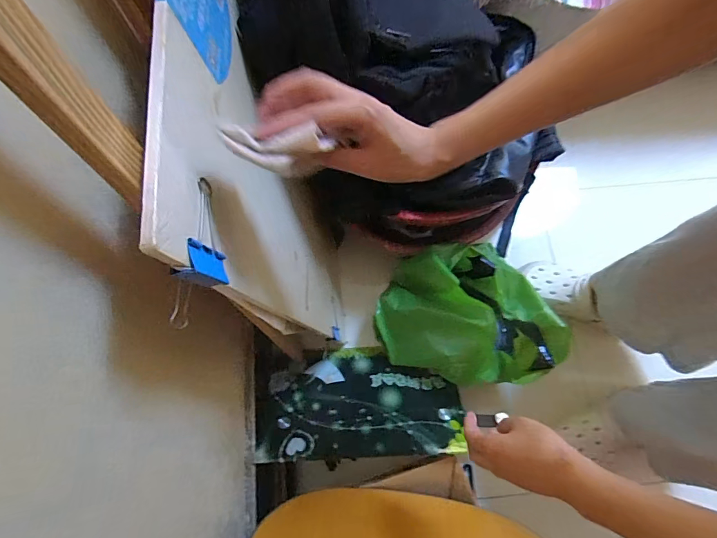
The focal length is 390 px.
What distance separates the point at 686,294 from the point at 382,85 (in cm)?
50.6

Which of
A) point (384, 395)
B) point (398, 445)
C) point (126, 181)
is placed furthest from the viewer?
point (384, 395)

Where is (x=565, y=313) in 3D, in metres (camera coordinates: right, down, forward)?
(0.409, 0.088, 0.778)

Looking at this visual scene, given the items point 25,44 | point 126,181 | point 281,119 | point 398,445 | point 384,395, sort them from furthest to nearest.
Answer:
point 384,395
point 398,445
point 281,119
point 126,181
point 25,44

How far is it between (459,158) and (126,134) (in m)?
0.244

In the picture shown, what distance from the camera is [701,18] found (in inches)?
9.47

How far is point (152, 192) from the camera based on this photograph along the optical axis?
253mm

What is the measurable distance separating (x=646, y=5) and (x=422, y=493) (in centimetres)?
64.7

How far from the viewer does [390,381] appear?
0.731 metres

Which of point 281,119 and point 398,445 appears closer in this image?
point 281,119

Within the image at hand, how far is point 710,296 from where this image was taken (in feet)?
1.702

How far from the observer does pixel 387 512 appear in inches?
23.14

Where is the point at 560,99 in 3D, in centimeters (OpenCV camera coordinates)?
(15.0, -12.5, 29.1)

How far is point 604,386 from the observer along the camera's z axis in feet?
2.857

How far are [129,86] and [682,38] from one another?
437 mm

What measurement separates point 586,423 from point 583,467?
1.516 feet

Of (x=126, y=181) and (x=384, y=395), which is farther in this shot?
(x=384, y=395)

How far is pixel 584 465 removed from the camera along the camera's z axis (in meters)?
0.312

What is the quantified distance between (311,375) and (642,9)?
0.674 metres

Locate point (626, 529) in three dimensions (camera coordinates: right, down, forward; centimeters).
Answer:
(19.0, 18.5, 28.0)

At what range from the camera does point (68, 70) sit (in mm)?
212

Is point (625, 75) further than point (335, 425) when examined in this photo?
No

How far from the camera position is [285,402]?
2.316 feet
